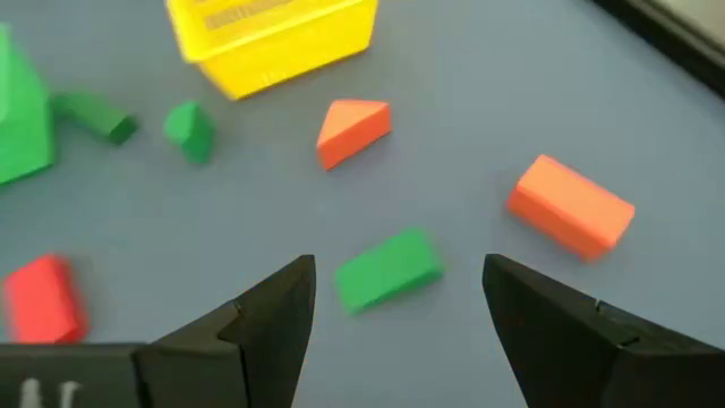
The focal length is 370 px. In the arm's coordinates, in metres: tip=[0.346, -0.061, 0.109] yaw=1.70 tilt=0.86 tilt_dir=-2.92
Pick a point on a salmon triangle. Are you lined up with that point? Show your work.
Salmon triangle: at (354, 127)
Spot straight below the gripper: (402, 335)
Gap right in the image: about -0.026 m
Gap up in the image: about 0.129 m
Image right, in the arm's axes = (cos(yaw), sin(yaw)) = (cos(1.70), sin(1.70)) = (-0.129, 0.992)
Image up, in the arm's axes = (-sin(yaw), cos(yaw)) = (-0.992, -0.129)
Move = gap right * image right + gap up * image up = -0.026 * (-0.129, 0.992) + 0.129 * (-0.992, -0.129) = (-0.125, -0.042) m
Target = tip + move = (0.346, -0.061) + (-0.125, -0.042) = (0.221, -0.103) m
Length of the move = sqrt((-0.125)^2 + (-0.042)^2) = 0.132 m
Lined up (within 0.02 m)? 0.132 >= 0.02, so no
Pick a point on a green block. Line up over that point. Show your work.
Green block: at (387, 269)
Spot straight below the gripper: (402, 335)
Gap right in the image: about -0.007 m
Gap up in the image: about 0.034 m
Image right, in the arm's axes = (cos(yaw), sin(yaw)) = (cos(1.70), sin(1.70)) = (-0.129, 0.992)
Image up, in the arm's axes = (-sin(yaw), cos(yaw)) = (-0.992, -0.129)
Move = gap right * image right + gap up * image up = -0.007 * (-0.129, 0.992) + 0.034 * (-0.992, -0.129) = (-0.033, -0.011) m
Target = tip + move = (0.346, -0.061) + (-0.033, -0.011) = (0.313, -0.072) m
Length of the move = sqrt((-0.033)^2 + (-0.011)^2) = 0.035 m
Lined up already (within 0.02 m)? 0.035 >= 0.02, so no
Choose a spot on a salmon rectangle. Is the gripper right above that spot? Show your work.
Salmon rectangle: at (569, 206)
Spot straight below the gripper: (402, 335)
Gap right in the image: about 0.098 m
Gap up in the image: about 0.064 m
Image right, in the arm's axes = (cos(yaw), sin(yaw)) = (cos(1.70), sin(1.70)) = (-0.129, 0.992)
Image up, in the arm's axes = (-sin(yaw), cos(yaw)) = (-0.992, -0.129)
Move = gap right * image right + gap up * image up = 0.098 * (-0.129, 0.992) + 0.064 * (-0.992, -0.129) = (-0.076, 0.089) m
Target = tip + move = (0.346, -0.061) + (-0.076, 0.089) = (0.270, 0.028) m
Length of the move = sqrt((-0.076)^2 + 0.089^2) = 0.117 m
Lined up (within 0.02 m)? 0.117 >= 0.02, so no
